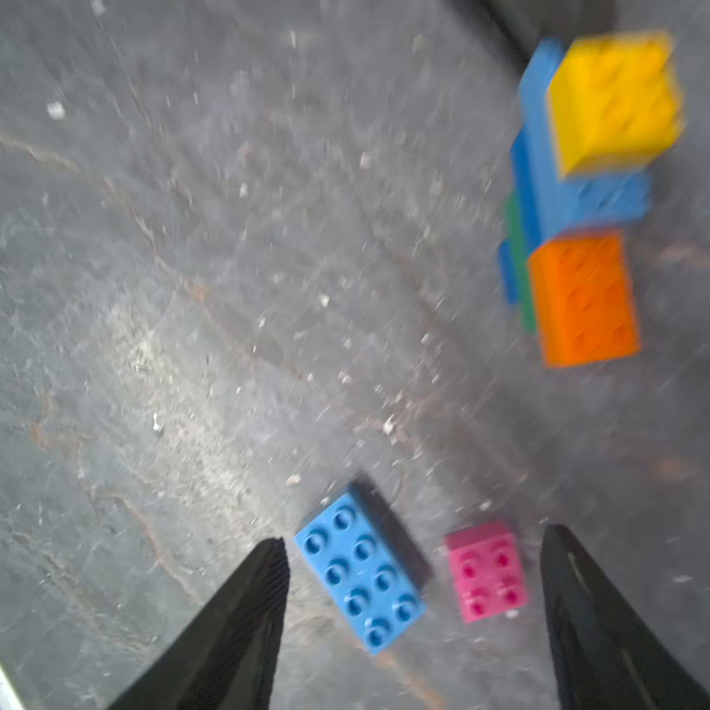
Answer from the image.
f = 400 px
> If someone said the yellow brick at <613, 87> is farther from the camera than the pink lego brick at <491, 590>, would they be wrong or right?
wrong
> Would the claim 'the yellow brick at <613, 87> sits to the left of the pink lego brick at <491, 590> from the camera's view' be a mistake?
yes
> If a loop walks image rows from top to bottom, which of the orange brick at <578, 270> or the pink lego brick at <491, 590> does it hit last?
the pink lego brick
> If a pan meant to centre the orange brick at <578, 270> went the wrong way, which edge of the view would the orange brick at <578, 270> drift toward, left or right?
right
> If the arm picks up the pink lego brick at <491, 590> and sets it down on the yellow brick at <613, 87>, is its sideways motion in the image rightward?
yes
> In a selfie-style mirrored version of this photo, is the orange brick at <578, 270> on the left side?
yes
